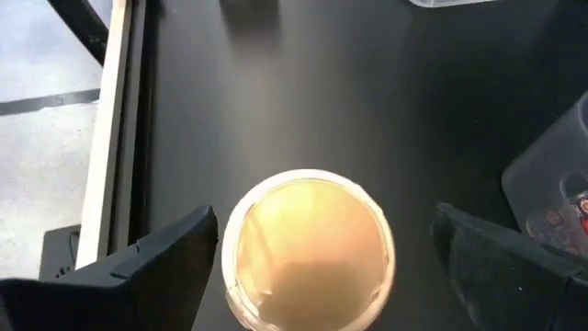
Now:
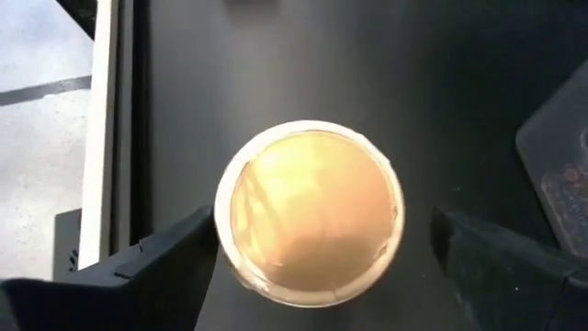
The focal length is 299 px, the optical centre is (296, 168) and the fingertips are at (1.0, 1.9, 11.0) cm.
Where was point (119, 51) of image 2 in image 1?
[128, 73]
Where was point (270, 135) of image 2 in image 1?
[275, 182]
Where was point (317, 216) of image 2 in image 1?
[311, 259]
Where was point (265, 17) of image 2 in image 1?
[268, 53]
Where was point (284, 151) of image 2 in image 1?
[284, 197]
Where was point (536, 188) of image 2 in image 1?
[520, 227]
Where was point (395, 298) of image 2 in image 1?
out of view
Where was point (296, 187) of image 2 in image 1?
[293, 230]
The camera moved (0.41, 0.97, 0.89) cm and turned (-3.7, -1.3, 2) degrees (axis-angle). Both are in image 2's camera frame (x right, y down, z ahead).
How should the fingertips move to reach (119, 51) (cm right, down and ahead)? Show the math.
In image 1: (128, 73)
Lens distortion: small
With the camera's turn undone = (128, 73) rotated by (3.7, 1.3, -2) degrees = (130, 59)
Parallax in x = 130 - 119 = 11 px
Pixels from centre = 130 - 296 = -166 px
Depth = (focal length * move right - pixels from centre * move ahead) / parallax = (299 * 0.41 - (-166) * 0.89) / 11 = (122.59 - (-147.74)) / 11 = 270.33 / 11 = 24.6 cm
Right of the camera ≈ -14.8 cm
Down from the camera ≈ -9.7 cm
From the fingertips = (right, down, depth) - fingertips = (-14.8, -9.7, 24.6) - (1.0, 1.9, 11.0) = (-15.8, -11.6, 13.6) cm
Between the fingers? no
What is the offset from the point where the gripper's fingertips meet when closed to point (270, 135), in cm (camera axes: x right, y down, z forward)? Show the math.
In image 1: (275, 182)
Lens distortion: small
With the camera's turn undone = (275, 182) rotated by (3.7, 1.3, -2) degrees = (282, 163)
Parallax in y = 163 - 135 = 28 px
Pixels from centre = 163 - 168 = -5 px
Depth = (focal length * move down - pixels from centre * move ahead) / parallax = (299 * 0.97 - (-5) * 0.89) / 28 = (290.03 - (-4.45)) / 28 = 294.48 / 28 = 10.5 cm
Right of the camera = (x - centre x) * depth / focal length = (270 - 296) * 10.5 / 299 = -0.9 cm
Down from the camera = (y - centre y) * depth / focal length = (135 - 168) * 10.5 / 299 = -1.2 cm
From the fingertips = (right, down, depth) - fingertips = (-0.9, -1.2, 10.5) - (1.0, 1.9, 11.0) = (-1.9, -3.1, -0.5) cm
Between the fingers? no
